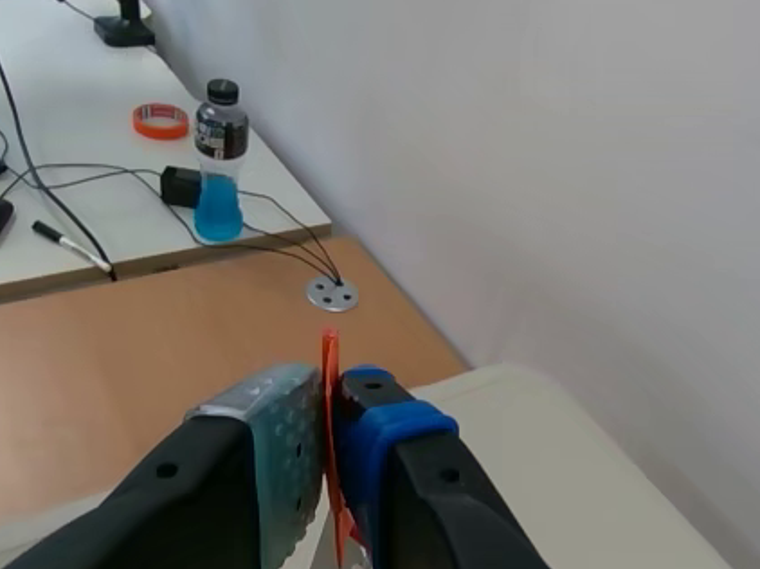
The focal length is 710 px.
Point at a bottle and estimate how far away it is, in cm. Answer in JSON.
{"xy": [220, 121], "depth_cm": 89.0}
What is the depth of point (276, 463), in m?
0.110
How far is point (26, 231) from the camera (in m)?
0.940
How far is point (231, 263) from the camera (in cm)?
100.4
